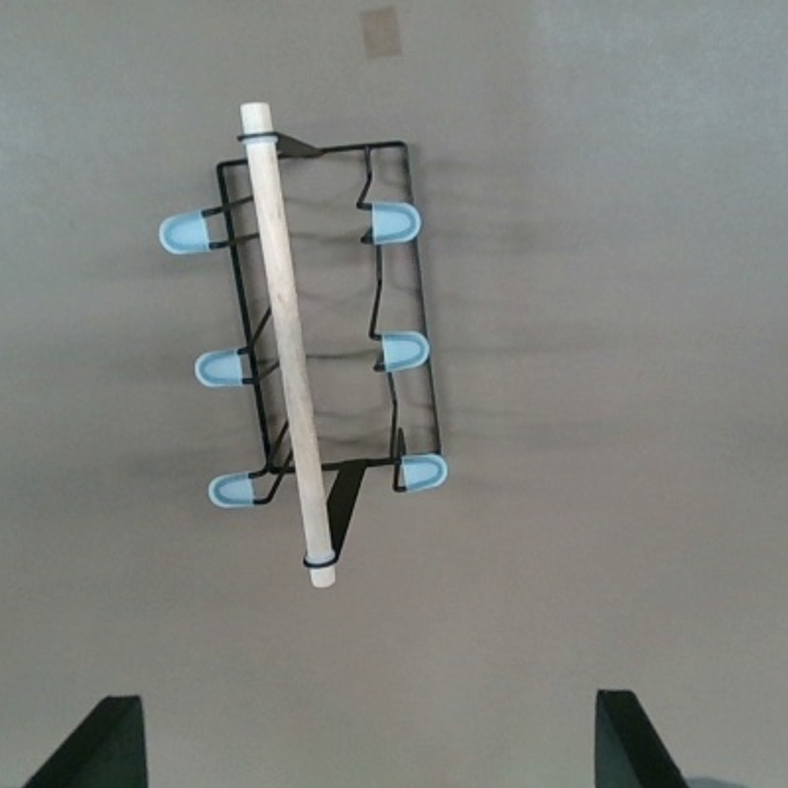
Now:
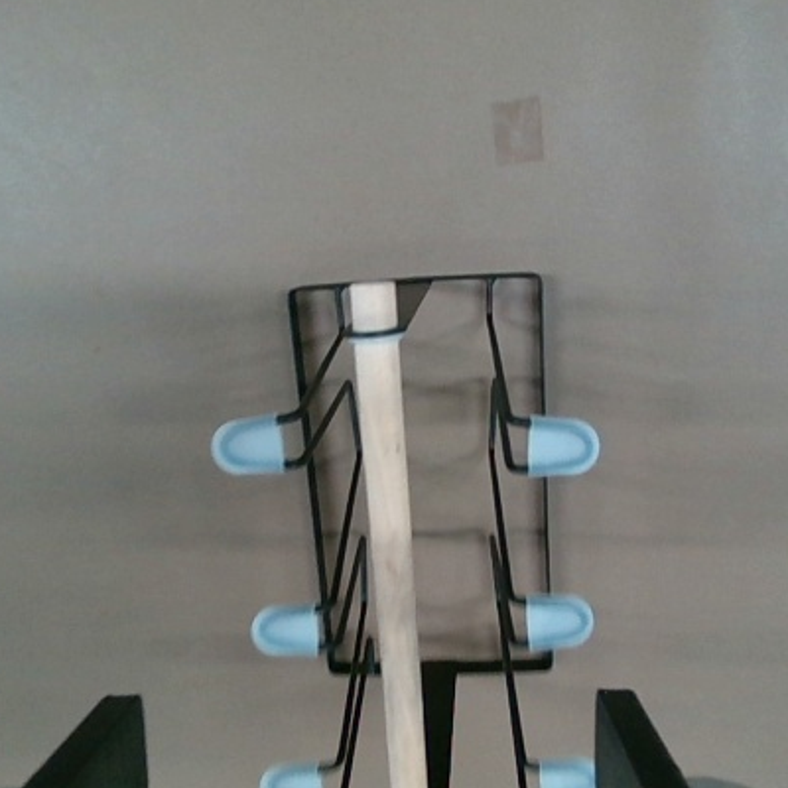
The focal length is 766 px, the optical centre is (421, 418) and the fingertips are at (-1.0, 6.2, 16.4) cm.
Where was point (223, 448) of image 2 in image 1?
[166, 236]
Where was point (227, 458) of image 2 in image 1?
[169, 243]
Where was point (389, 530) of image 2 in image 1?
[277, 272]
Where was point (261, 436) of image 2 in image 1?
[192, 226]
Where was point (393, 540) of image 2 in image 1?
[280, 279]
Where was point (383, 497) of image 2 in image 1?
[271, 249]
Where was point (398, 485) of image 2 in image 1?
[282, 241]
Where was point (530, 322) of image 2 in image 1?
[402, 181]
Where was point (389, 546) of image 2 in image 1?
[278, 284]
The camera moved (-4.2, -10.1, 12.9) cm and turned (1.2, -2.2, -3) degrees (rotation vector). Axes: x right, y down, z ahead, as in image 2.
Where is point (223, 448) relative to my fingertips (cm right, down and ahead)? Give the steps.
In image 1: (166, 236)
Lens distortion: small
Corrected for the turn = (166, 236) rotated by (-1.2, 2.2, 3) degrees = (209, 243)
Shift in y = 243 - 448 = -205 px
Pixels from centre = 243 - 418 = -175 px
Depth = (focal length × move down - pixels from centre × move ahead) / shift = (766 × (-10.1) - (-175) × 12.9) / (-205) = (-7736.6 - (-2257.5)) / (-205) = -5479.1 / (-205) = 26.7 cm
Right of the camera = (x - centre x) × depth / focal length = (223 - 421) × 26.7 / 766 = -6.9 cm
Down from the camera = (y - centre y) × depth / focal length = (448 - 418) × 26.7 / 766 = 1.0 cm
Offset = (right, down, depth) - fingertips = (-6.9, 1.0, 26.7) - (-1.0, 6.2, 16.4) = (-5.9, -5.2, 10.3) cm
Would closing now pinch that exact spot? no
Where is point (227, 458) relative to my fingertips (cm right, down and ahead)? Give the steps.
In image 1: (169, 243)
Lens distortion: small
Corrected for the turn = (169, 243) rotated by (-1.2, 2.2, 3) degrees = (211, 250)
Shift in y = 250 - 458 = -208 px
Pixels from centre = 250 - 418 = -168 px
Depth = (focal length × move down - pixels from centre × move ahead) / shift = (766 × (-10.1) - (-168) × 12.9) / (-208) = (-7736.6 - (-2167.2)) / (-208) = -5569.4 / (-208) = 26.8 cm
Right of the camera = (x - centre x) × depth / focal length = (227 - 421) × 26.8 / 766 = -6.8 cm
Down from the camera = (y - centre y) × depth / focal length = (458 - 418) × 26.8 / 766 = 1.4 cm
Offset = (right, down, depth) - fingertips = (-6.8, 1.4, 26.8) - (-1.0, 6.2, 16.4) = (-5.8, -4.8, 10.4) cm
Would closing now pinch that exact spot? no
